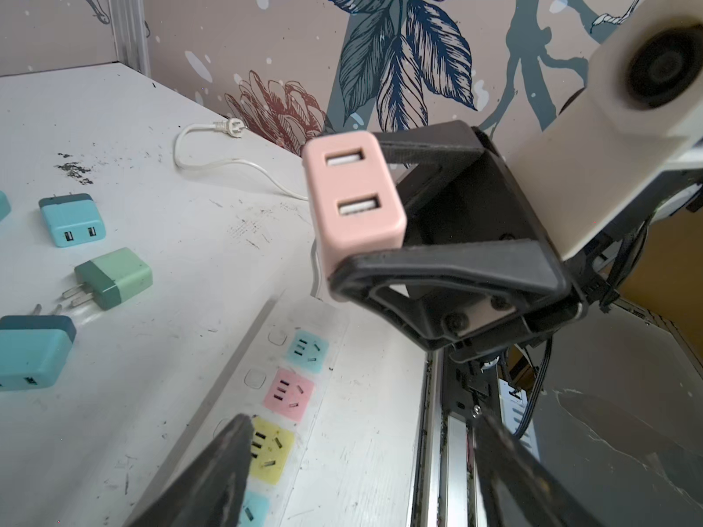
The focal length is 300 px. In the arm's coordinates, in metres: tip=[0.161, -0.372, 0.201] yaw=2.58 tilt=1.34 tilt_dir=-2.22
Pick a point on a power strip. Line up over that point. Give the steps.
Power strip: at (288, 395)
Where the gripper would land: below the image
Error right in the image ~ -0.009 m
Error up in the image ~ 0.082 m
Image right, in the arm's axes = (cos(yaw), sin(yaw)) = (cos(2.58), sin(2.58)) = (-0.846, 0.533)
Image up, in the arm's axes = (-sin(yaw), cos(yaw)) = (-0.533, -0.846)
Move = error right * image right + error up * image up = -0.009 * (-0.846, 0.533) + 0.082 * (-0.533, -0.846) = (-0.036, -0.074) m
New position = tip + move = (0.161, -0.372) + (-0.036, -0.074) = (0.125, -0.446) m
Length of the move = sqrt((-0.036)**2 + (-0.074)**2) = 0.082 m
Lined up already (within 0.02 m)? 0.082 >= 0.02, so no
